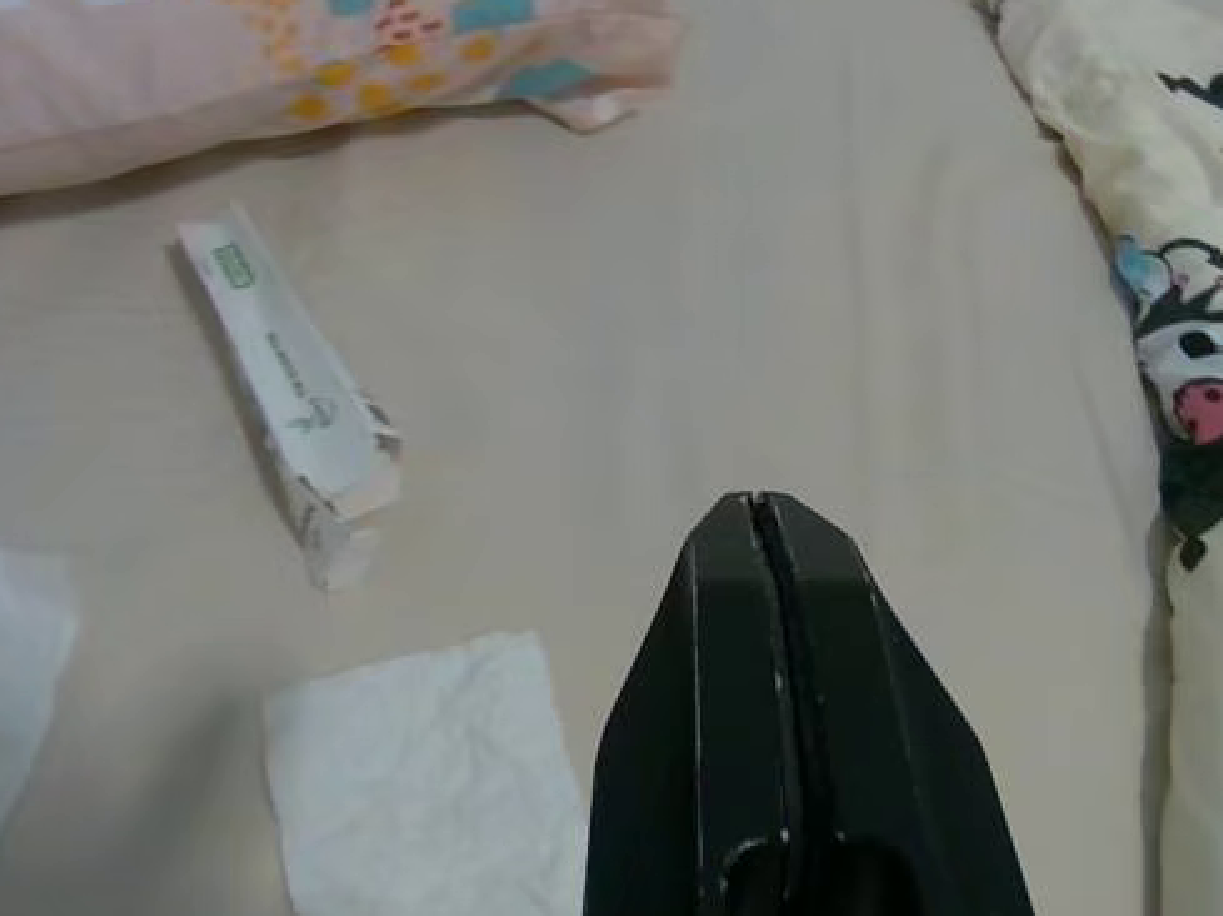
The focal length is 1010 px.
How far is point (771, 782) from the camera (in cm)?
6.7
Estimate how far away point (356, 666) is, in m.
0.339
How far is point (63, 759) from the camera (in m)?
0.301
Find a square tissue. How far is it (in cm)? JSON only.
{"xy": [426, 814], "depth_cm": 32.2}
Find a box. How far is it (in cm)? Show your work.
Pixel: (283, 389)
Opposite edges: (247, 411), (346, 370)
Apparent size = √((346 − 247)² + (411 − 370)²) = 107 px
Physical size ≈ 3.7 cm
Distance = focal length × physical size / apparent size = 1010 × 3.7 / 107 = 34.9 cm
